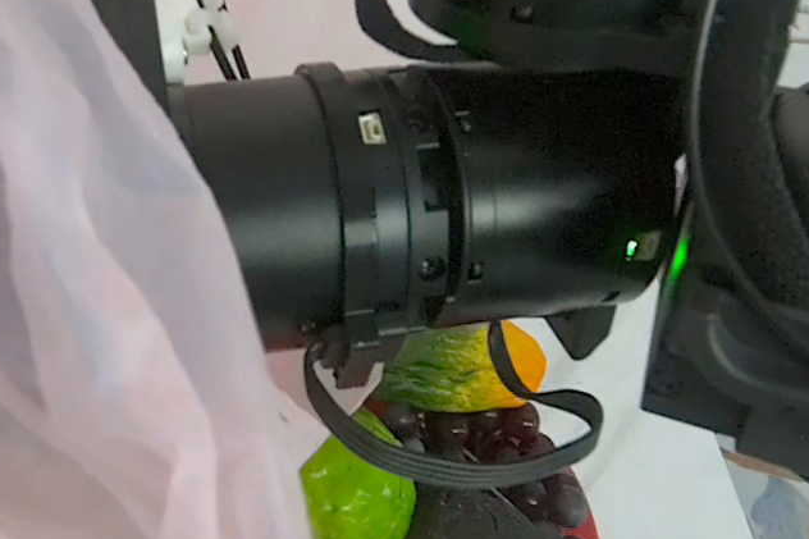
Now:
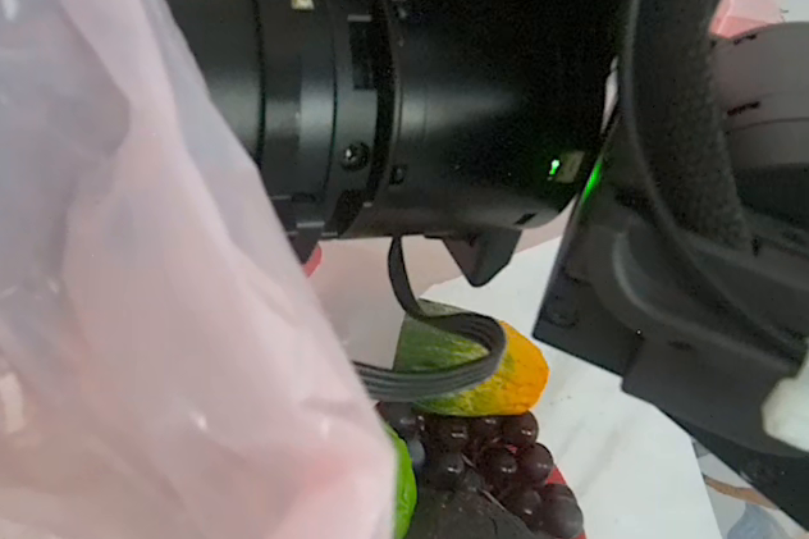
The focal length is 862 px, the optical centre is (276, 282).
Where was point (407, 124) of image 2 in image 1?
moved
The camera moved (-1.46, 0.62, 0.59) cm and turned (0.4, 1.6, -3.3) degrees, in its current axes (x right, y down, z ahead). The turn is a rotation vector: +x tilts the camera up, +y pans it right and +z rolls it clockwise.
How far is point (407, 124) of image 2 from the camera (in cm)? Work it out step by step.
Same point in image 1: it moved, so can't triangulate
Estimated depth ≈ 14.3 cm
